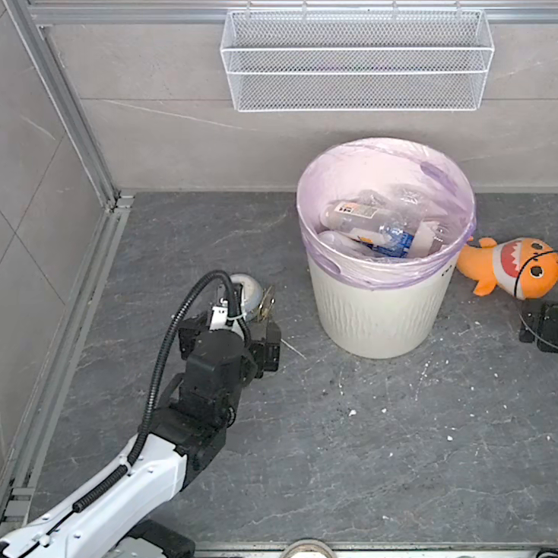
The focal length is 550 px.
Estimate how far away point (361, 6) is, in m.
0.91
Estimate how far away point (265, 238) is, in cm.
115.6
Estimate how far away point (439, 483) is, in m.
0.85
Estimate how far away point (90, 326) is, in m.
1.02
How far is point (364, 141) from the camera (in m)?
0.89
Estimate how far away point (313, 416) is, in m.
0.91
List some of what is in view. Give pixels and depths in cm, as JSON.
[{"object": "white wire mesh basket", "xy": [299, 66], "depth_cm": 95.2}, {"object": "cream ribbed trash bin", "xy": [363, 320], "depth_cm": 86.4}, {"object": "pink bin liner bag", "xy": [375, 214], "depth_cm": 84.9}]
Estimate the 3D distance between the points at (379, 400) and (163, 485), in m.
0.43
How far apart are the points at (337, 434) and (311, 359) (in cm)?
14.0
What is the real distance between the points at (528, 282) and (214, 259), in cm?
60.5
